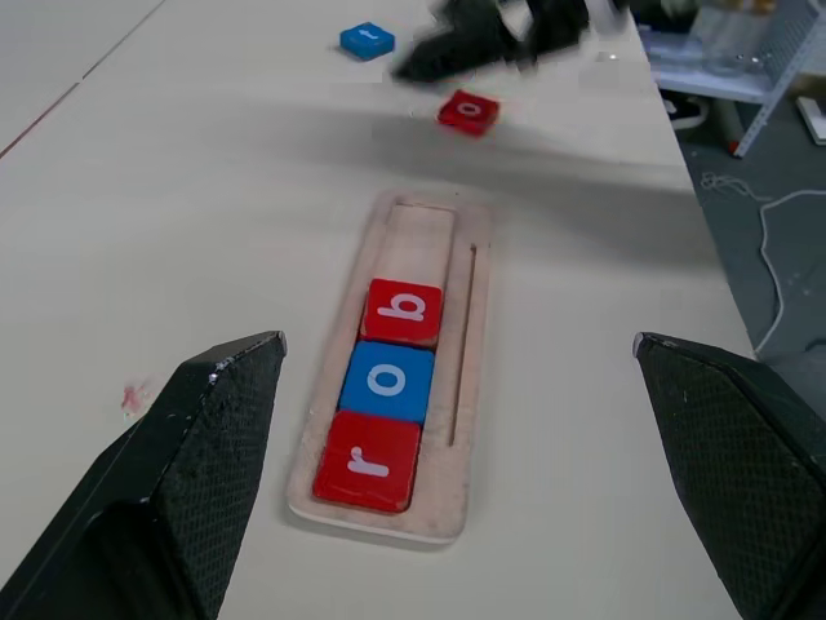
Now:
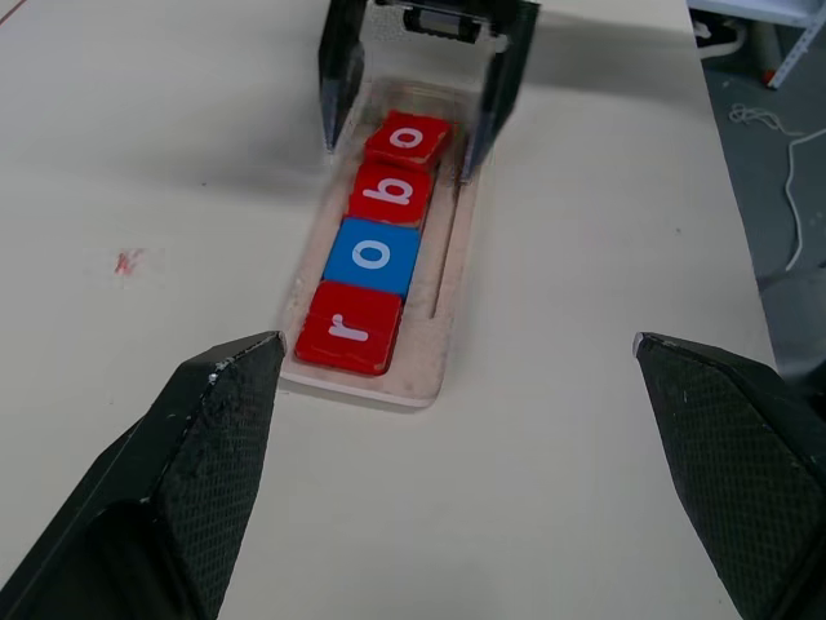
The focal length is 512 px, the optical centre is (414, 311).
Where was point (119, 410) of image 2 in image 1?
hidden
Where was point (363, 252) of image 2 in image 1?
[378, 378]
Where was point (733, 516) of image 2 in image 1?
on the gripper
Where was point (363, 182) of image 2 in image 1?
[376, 299]
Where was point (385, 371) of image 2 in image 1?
[406, 508]
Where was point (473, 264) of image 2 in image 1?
[487, 382]
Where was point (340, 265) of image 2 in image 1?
[355, 393]
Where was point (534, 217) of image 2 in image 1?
[544, 329]
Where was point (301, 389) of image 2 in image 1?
[321, 529]
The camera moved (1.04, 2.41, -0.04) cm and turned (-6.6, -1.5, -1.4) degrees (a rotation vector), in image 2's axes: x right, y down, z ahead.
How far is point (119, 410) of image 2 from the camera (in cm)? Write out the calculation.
Same point in image 1: hidden, so can't triangulate
Depth ~ 15.8 cm
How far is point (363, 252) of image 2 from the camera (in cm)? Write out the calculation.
Same point in image 1: (378, 378)
Lens distortion: small
Corrected for the turn = (378, 378) rotated by (6.6, 1.5, 1.4) degrees = (391, 318)
Shift in y = 318 - 252 = 66 px
Pixels from centre = 318 - 311 = 7 px
Depth = (focal length * move down - pixels from centre * move ahead) / shift = (512 * 2.41 - 7 * (-0.04)) / 66 = (1233.92 - (-0.28)) / 66 = 1234.2 / 66 = 18.7 cm
